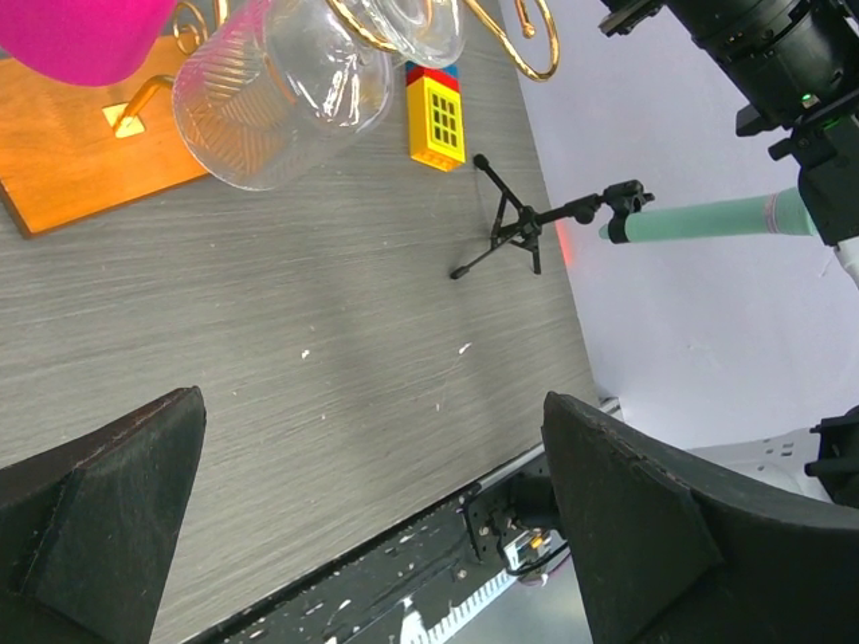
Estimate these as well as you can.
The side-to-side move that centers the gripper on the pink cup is 123 mm to the left.
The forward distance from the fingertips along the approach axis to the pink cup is 168 mm.
